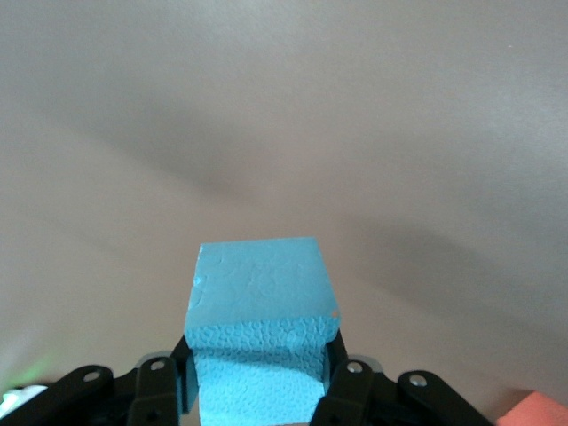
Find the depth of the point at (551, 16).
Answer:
It's roughly 26.0 cm from the lens.
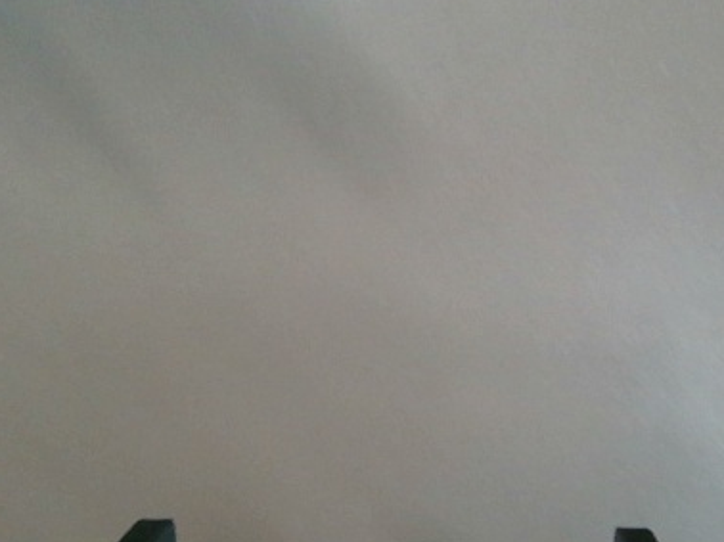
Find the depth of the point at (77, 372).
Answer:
It's roughly 37.5 cm from the lens.
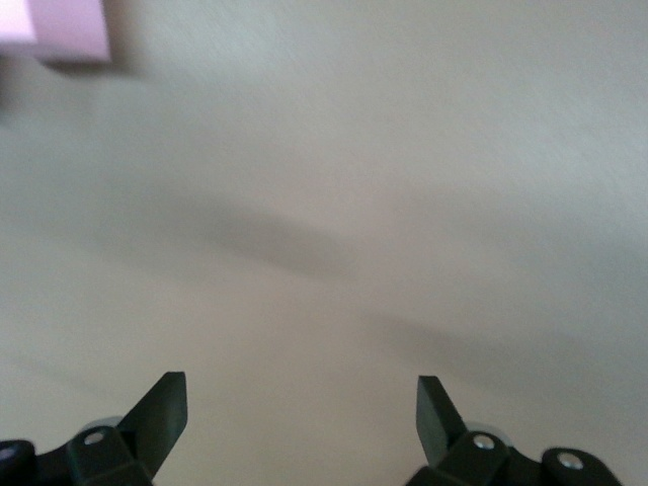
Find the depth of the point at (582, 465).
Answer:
It's roughly 9.4 cm from the lens.
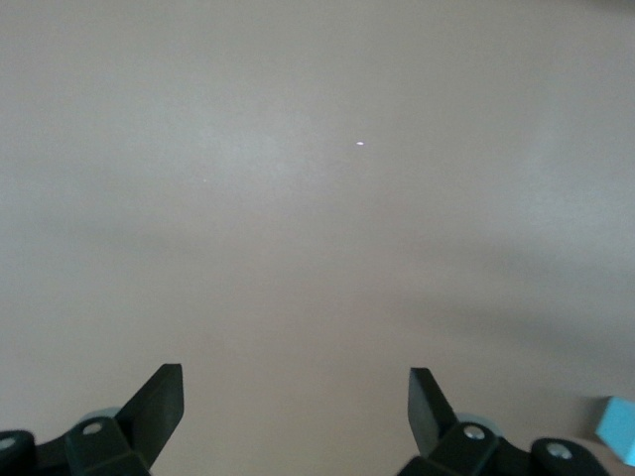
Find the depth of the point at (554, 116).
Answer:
It's roughly 49.8 cm from the lens.
